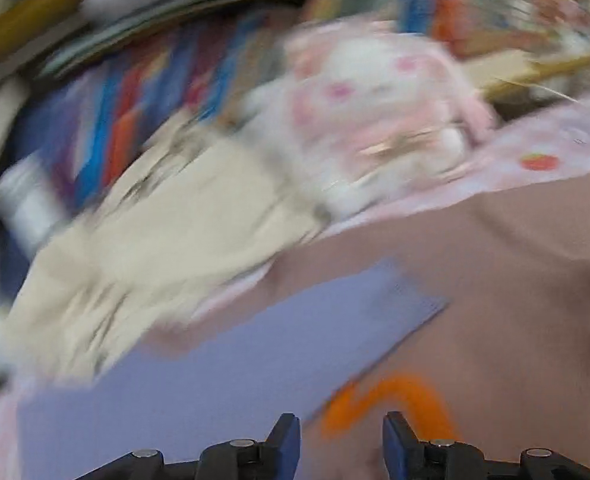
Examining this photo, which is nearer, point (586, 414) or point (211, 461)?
point (211, 461)

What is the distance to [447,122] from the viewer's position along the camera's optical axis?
40.2 cm

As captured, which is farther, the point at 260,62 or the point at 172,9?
the point at 260,62

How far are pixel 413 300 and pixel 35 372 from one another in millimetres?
403

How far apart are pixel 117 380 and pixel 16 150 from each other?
1.040 feet

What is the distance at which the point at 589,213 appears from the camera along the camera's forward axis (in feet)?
0.88

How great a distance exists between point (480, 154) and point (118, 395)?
15.65 inches

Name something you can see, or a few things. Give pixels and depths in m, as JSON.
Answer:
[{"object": "sweater", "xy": [519, 311], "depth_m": 0.218}]

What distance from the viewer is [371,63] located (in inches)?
14.04

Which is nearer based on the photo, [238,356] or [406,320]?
[406,320]

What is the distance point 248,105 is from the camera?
1.430ft

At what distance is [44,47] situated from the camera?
430mm

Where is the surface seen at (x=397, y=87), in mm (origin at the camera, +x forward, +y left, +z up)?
(364, -85, 135)

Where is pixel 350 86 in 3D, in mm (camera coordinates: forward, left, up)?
(361, -44, 132)

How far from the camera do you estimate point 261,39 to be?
466 mm

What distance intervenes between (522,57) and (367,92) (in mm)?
298

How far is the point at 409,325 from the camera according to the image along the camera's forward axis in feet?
0.80

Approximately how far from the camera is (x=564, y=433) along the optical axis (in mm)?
149
